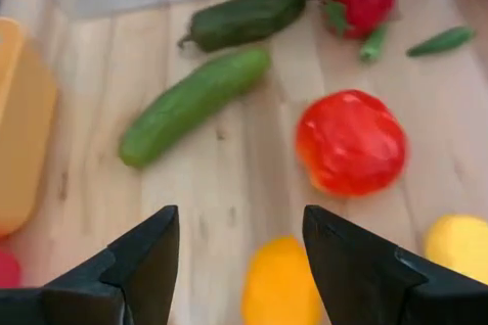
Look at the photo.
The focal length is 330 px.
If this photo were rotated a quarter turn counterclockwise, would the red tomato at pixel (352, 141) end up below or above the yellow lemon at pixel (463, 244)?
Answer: below
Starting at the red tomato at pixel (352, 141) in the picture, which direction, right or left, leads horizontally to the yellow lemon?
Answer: right
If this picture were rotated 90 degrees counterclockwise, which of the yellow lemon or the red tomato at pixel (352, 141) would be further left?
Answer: the red tomato
